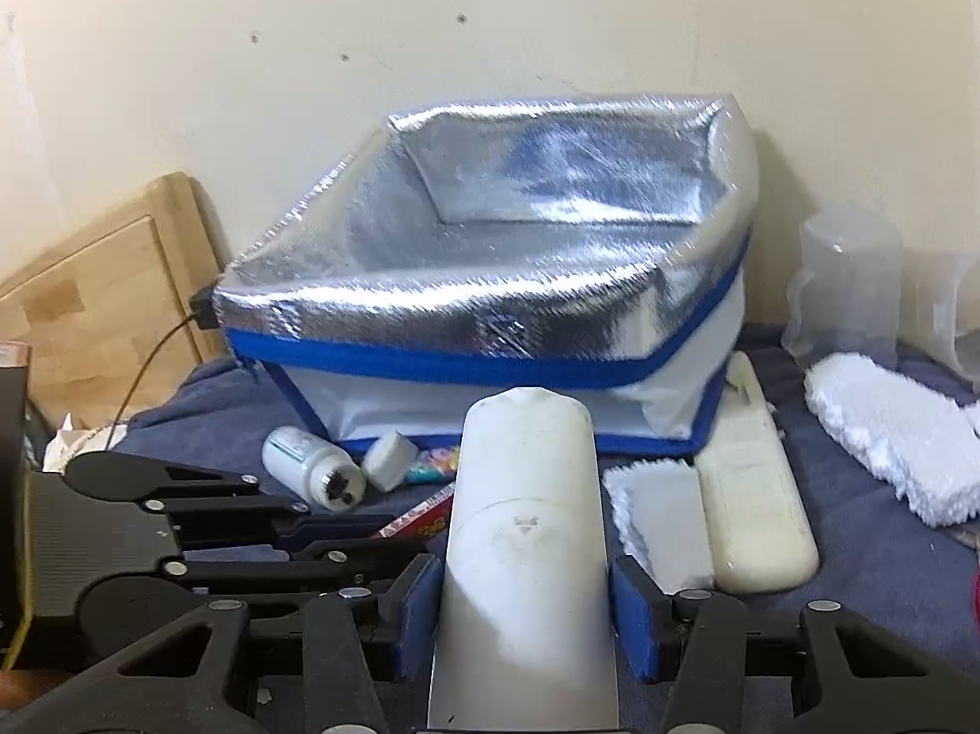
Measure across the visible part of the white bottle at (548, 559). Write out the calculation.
Actual size ≈ 3.5 cm
Edges: (446, 559), (606, 559)
Size in pixels = 606 - 446 = 160 px
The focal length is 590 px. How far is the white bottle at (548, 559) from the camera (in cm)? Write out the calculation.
Depth = focal length · actual size / size in pixels = 590 · 3.5 / 160 = 12.9 cm
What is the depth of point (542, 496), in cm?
13.5
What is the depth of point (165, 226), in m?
0.583
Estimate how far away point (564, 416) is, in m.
0.165
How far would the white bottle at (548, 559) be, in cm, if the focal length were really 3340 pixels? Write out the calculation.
Depth = focal length · actual size / size in pixels = 3340 · 3.5 / 160 = 73.1 cm
